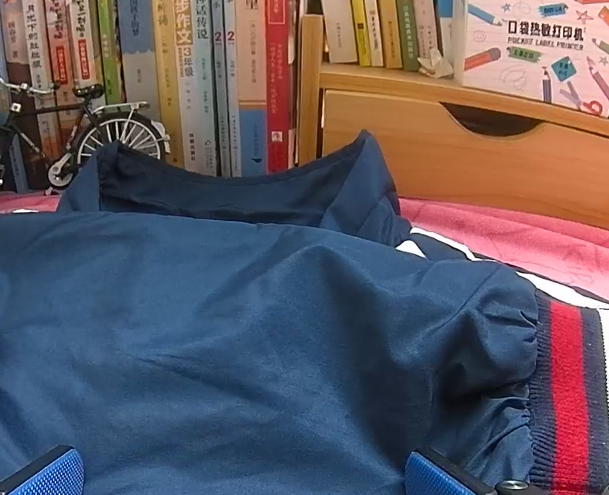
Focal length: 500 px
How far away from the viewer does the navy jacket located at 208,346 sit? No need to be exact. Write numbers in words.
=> Fifteen centimetres
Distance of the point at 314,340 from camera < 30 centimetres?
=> Yes
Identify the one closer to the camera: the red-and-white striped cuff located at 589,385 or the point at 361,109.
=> The red-and-white striped cuff located at 589,385
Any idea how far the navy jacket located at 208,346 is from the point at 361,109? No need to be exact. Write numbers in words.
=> Twenty-two centimetres
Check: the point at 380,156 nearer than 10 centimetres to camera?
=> No
